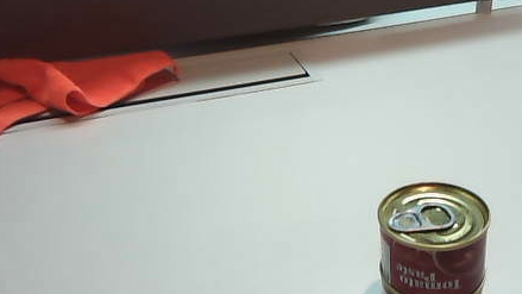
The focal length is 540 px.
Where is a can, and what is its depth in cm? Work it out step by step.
Position in the image: (433, 224)
Opposite edges: (382, 242), (485, 242)
Span in the image = 485 - 382 = 103 px
Actual span ≈ 4.8 cm
Distance = focal length * actual span / span in the image = 540 * 4.8 / 103 = 25.2 cm
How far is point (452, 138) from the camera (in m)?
0.48
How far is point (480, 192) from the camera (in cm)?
40.5
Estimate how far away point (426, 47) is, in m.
0.70
